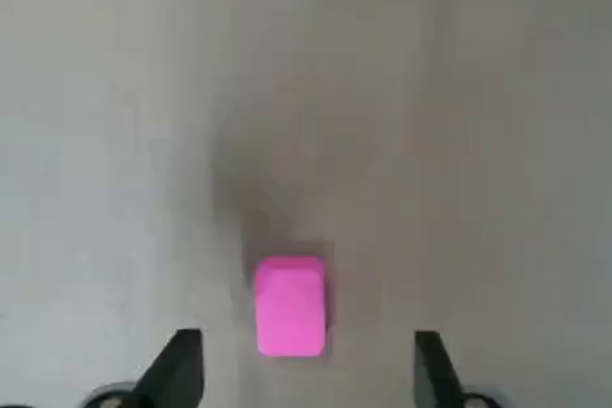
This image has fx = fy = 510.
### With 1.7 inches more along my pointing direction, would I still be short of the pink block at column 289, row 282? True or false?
False.

